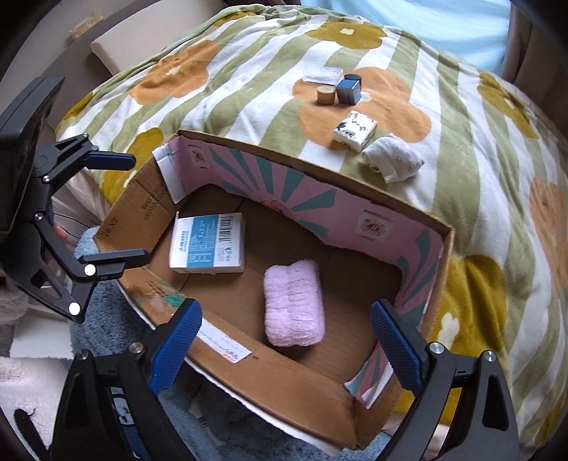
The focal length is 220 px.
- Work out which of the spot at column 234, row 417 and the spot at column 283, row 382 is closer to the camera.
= spot at column 283, row 382
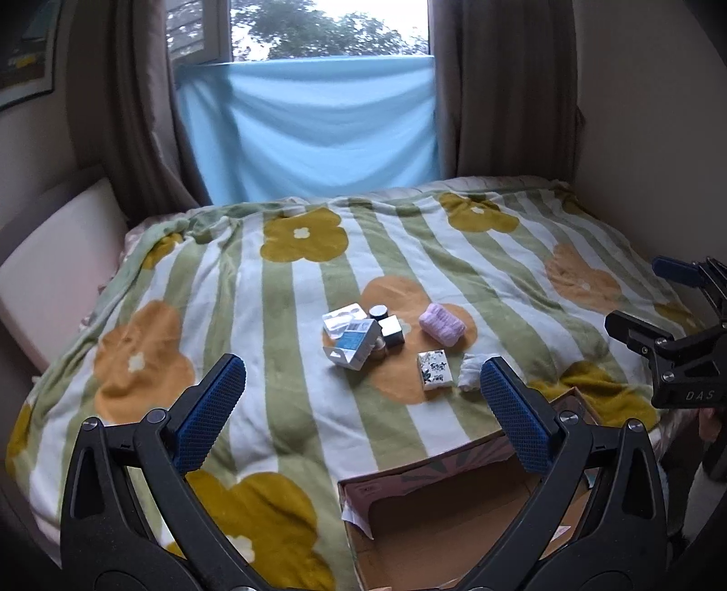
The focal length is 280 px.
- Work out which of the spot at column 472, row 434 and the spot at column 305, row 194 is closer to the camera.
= spot at column 472, row 434
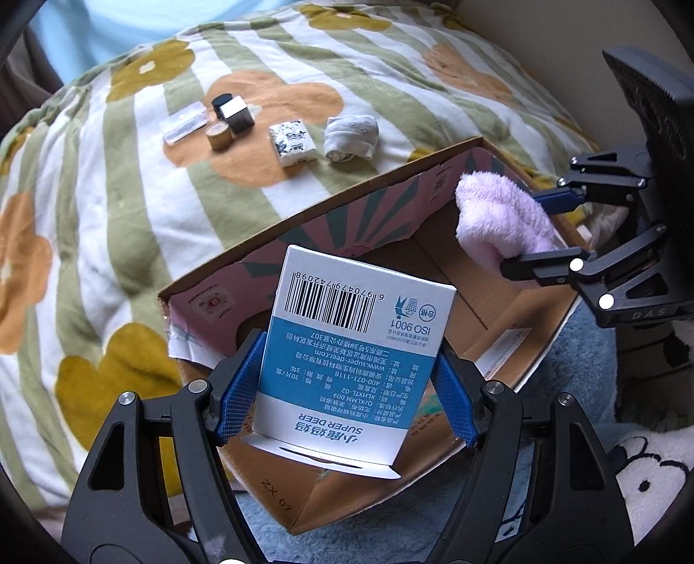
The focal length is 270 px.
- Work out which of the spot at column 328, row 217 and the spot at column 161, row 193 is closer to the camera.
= spot at column 328, row 217
